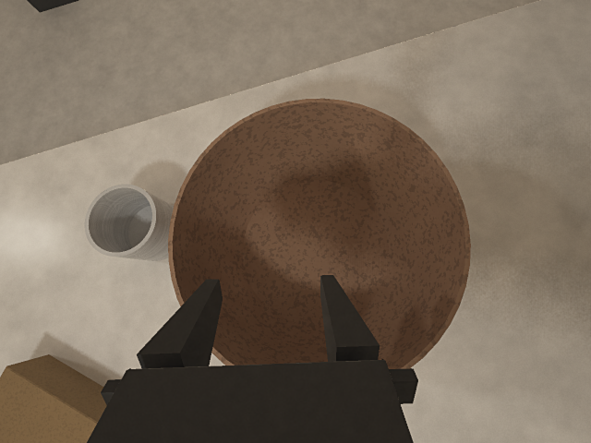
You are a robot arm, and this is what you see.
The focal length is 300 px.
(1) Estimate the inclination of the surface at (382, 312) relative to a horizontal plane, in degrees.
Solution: 68 deg
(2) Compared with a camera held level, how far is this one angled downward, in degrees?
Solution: 78 deg
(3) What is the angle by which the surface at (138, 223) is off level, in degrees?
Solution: 0 deg
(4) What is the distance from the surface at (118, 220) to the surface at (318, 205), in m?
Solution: 0.210 m
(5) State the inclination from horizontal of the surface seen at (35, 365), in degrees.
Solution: 90 deg
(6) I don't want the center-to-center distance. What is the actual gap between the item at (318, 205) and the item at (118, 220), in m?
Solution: 0.040 m
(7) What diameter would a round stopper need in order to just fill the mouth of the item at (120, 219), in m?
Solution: 0.060 m
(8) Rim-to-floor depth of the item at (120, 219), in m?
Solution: 0.058 m
